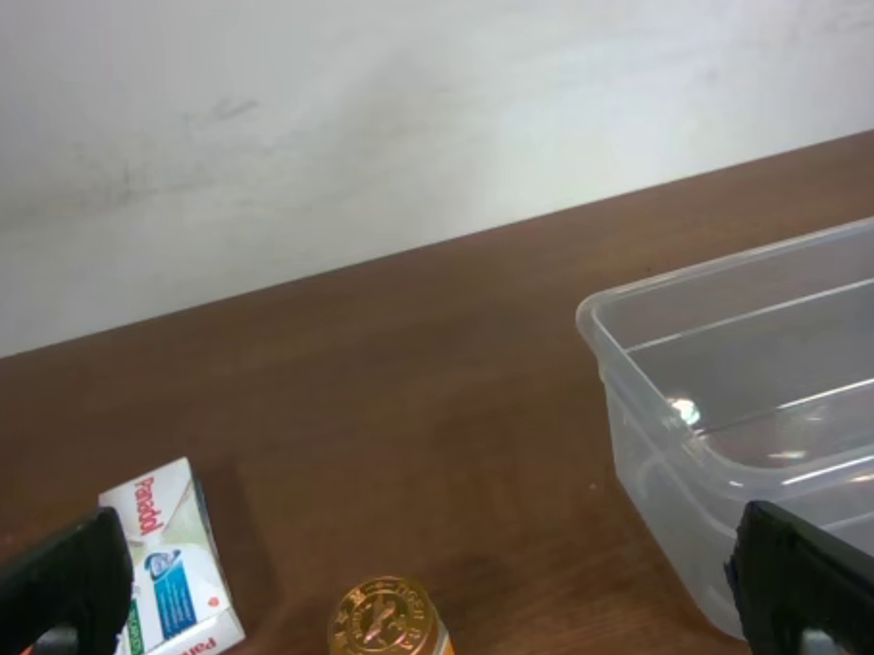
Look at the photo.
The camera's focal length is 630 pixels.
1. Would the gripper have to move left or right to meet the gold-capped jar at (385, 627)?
Left.
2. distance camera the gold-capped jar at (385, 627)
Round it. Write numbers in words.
Twenty-two centimetres.
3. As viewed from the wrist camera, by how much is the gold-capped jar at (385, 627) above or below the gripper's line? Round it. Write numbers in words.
Down twelve centimetres.
